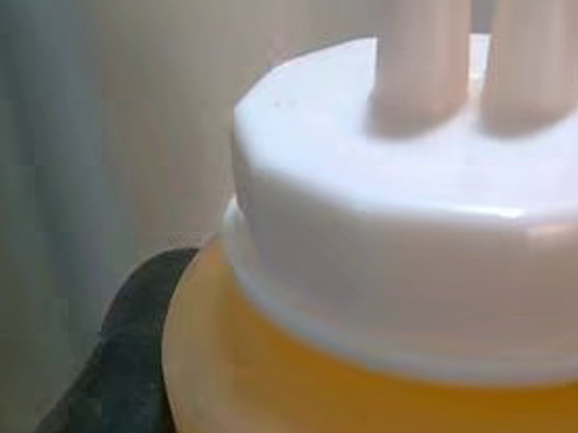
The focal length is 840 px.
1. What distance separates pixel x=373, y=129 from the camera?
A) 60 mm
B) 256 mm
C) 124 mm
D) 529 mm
A
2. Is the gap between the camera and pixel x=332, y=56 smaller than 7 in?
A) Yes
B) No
A
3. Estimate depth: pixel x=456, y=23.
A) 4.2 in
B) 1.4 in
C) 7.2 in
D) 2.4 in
D
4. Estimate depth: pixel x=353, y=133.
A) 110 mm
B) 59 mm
B
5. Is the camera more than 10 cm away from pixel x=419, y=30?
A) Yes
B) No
B
